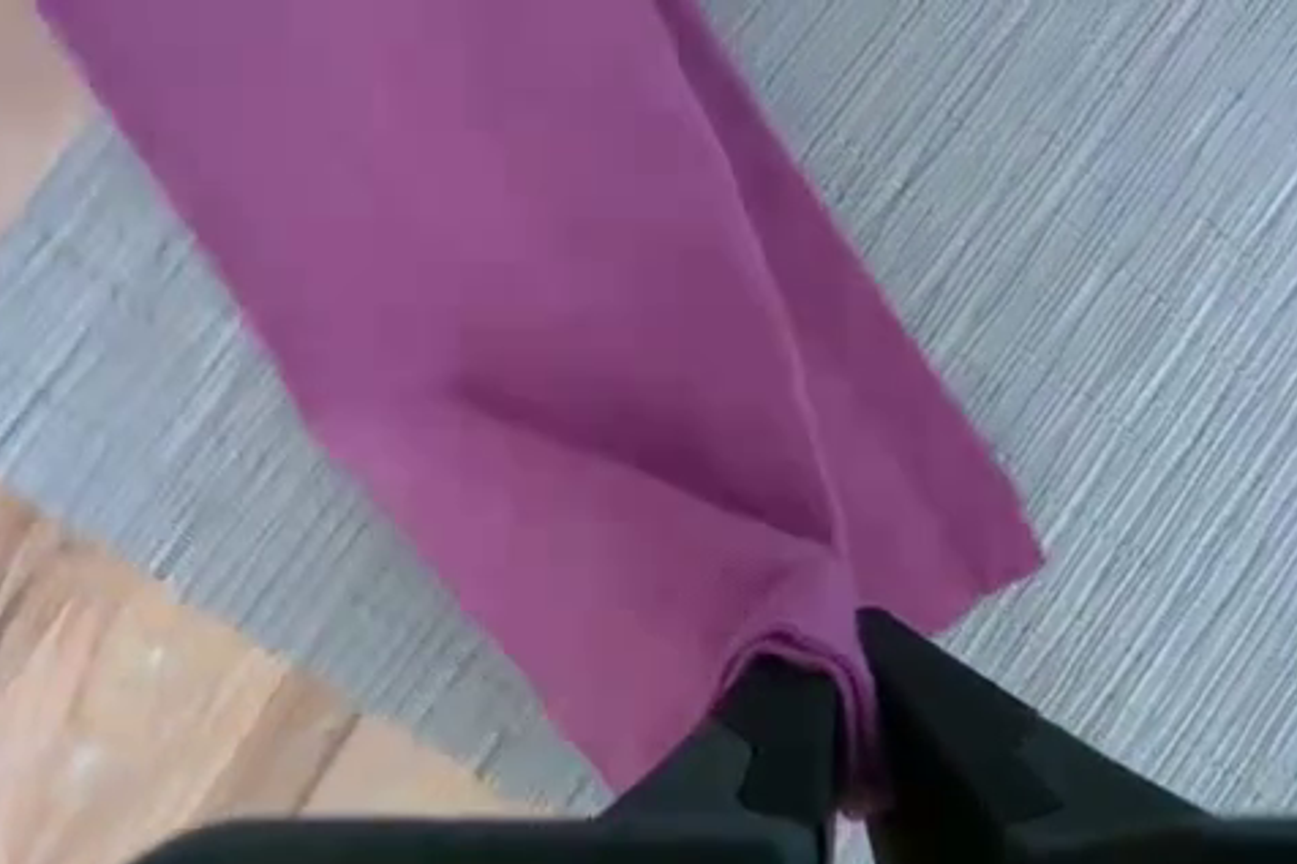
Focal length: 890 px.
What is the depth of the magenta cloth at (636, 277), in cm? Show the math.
Real size ~ 11.8 cm
Edge pixels: (346, 468), (797, 172)
Apparent size = sqrt((797 - 346)**2 + (468 - 172)**2) = 539 px
Depth = focal length * real size / apparent size = 890 * 11.8 / 539 = 19.5 cm
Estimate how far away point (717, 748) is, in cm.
6.8
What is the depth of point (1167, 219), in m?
0.222
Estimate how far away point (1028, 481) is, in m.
0.217
